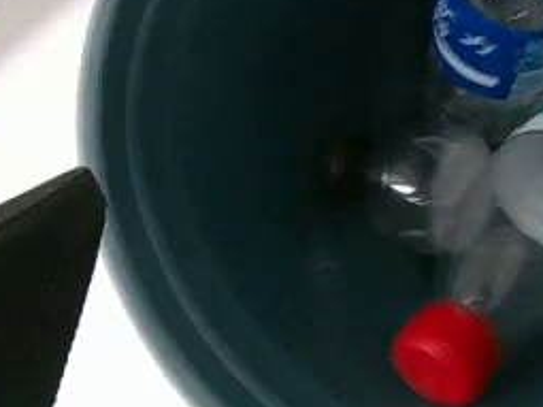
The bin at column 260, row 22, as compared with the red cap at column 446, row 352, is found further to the left in the image.
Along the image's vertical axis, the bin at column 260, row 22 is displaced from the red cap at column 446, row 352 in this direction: up.
